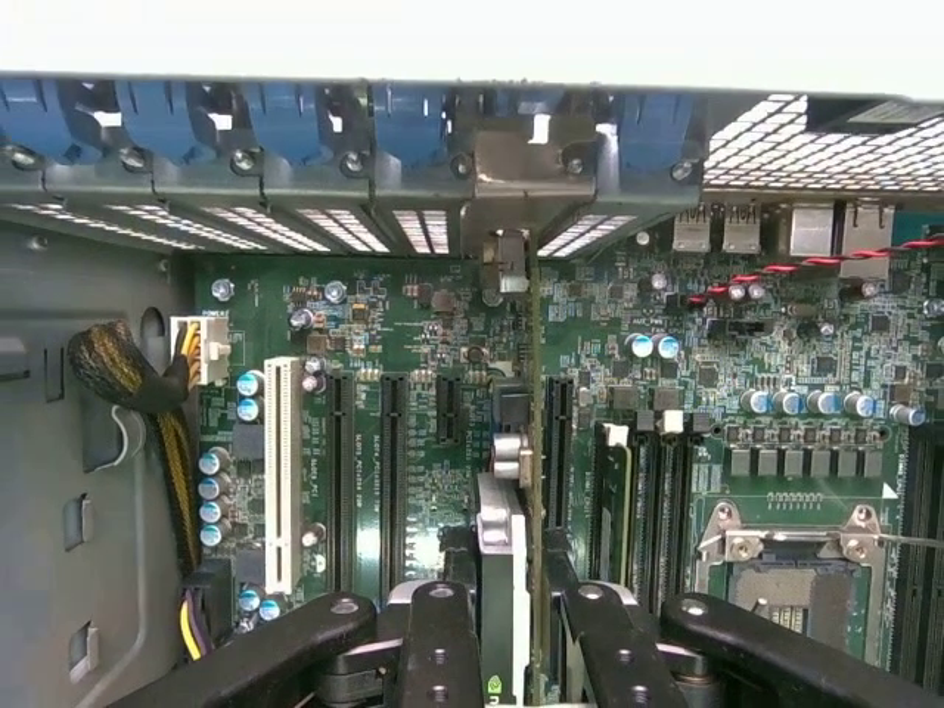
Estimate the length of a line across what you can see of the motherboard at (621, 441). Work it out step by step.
Actual size ≈ 27.3 cm
Opposite edges: (201, 419), (905, 457)
Apparent size = √((905 - 201)² + (457 - 419)²) = 705 px
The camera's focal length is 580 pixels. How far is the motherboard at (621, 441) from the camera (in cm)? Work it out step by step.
Depth = focal length · actual size / apparent size = 580 · 27.3 / 705 = 22.5 cm
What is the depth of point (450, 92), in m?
0.096
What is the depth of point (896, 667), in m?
0.231
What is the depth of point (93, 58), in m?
0.065
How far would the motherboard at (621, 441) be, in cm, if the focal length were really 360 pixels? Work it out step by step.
Depth = focal length · actual size / apparent size = 360 · 27.3 / 705 = 13.9 cm
